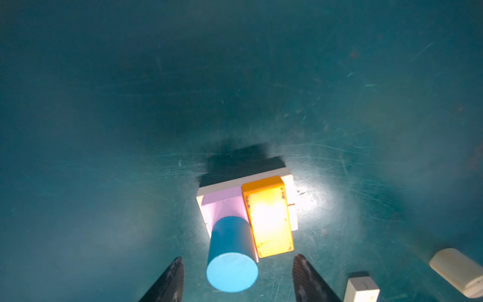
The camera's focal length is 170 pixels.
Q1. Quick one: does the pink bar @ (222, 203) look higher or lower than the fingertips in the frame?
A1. higher

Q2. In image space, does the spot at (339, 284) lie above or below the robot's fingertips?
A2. below

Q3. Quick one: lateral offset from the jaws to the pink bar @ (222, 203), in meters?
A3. left 0.011 meters

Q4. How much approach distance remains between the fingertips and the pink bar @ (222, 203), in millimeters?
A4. 35 millimeters

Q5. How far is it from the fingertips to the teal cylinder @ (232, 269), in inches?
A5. 0.3 inches

